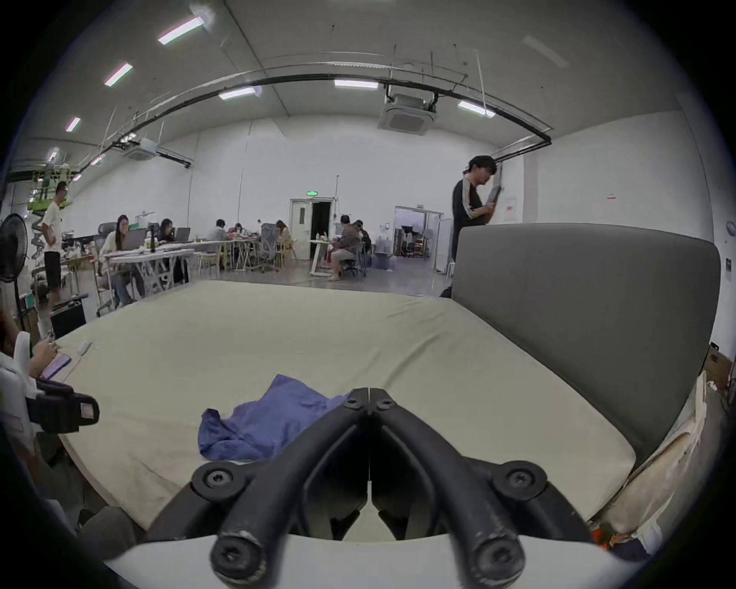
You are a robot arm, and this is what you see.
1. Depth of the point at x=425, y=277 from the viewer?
5.8 m
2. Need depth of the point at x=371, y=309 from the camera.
1.1 m
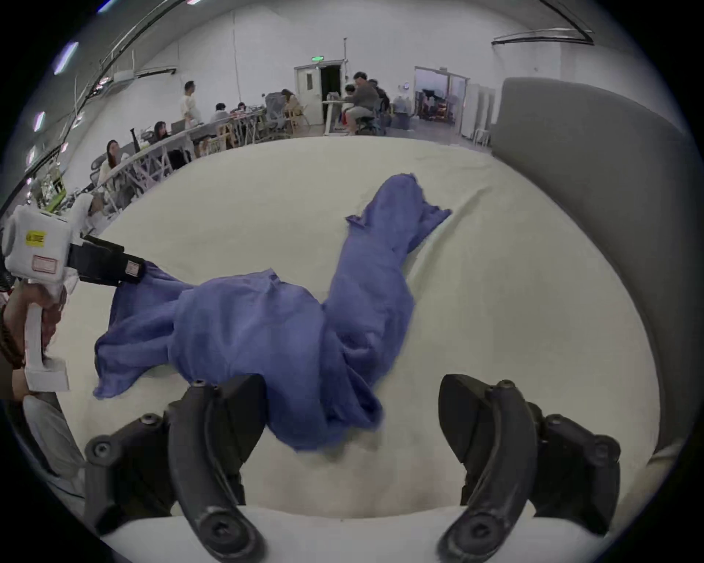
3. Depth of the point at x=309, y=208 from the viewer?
0.4 m
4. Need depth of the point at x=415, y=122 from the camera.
4.4 m
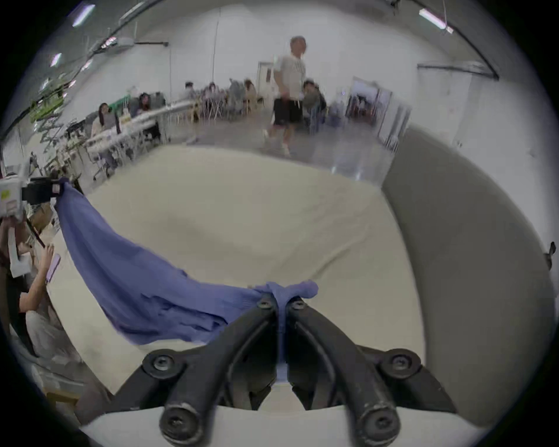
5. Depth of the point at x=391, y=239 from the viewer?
0.7 m
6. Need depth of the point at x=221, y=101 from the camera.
3.7 m
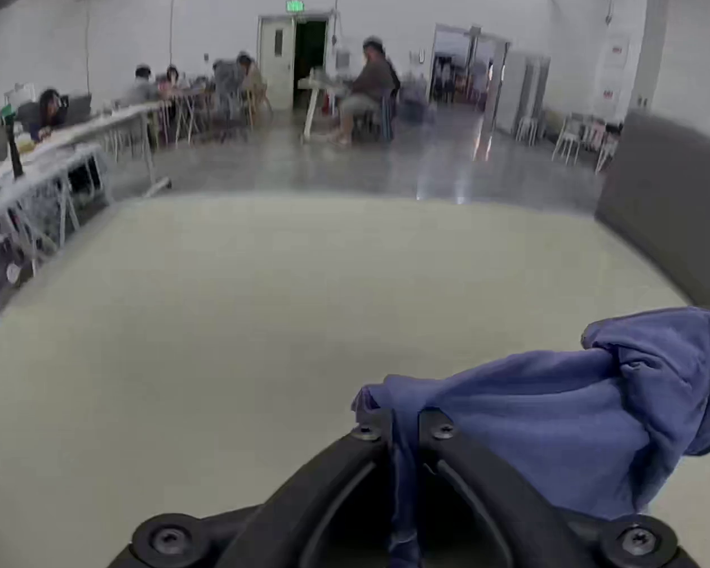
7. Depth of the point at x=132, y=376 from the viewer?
0.5 m
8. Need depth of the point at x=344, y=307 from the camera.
0.6 m
